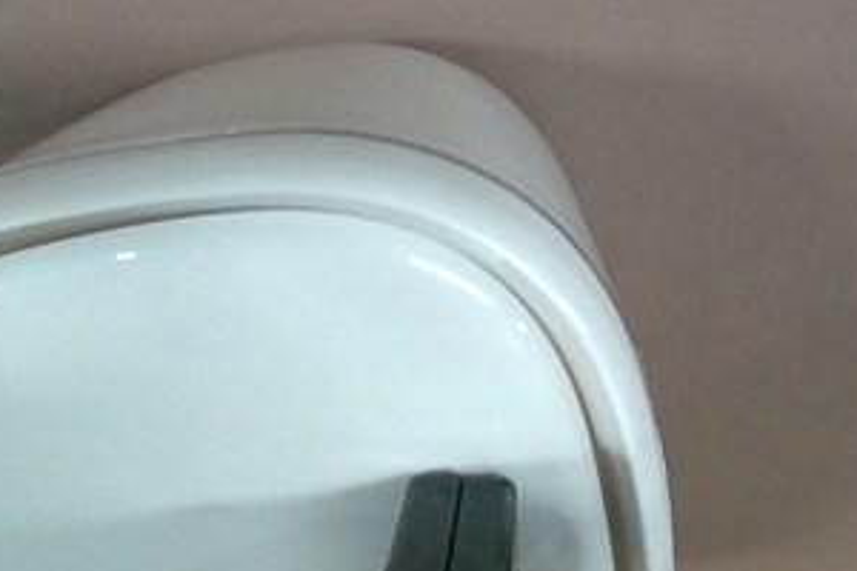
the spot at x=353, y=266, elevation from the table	5.5 inches
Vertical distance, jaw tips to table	5.3 inches
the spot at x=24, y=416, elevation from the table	5.5 inches
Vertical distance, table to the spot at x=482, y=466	5.4 inches
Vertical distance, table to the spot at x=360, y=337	5.5 inches
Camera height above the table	10.7 inches
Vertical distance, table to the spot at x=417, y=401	5.4 inches
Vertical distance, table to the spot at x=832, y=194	0.0 inches
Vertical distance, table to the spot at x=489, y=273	5.3 inches
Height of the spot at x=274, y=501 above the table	5.5 inches
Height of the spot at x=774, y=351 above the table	0.0 inches
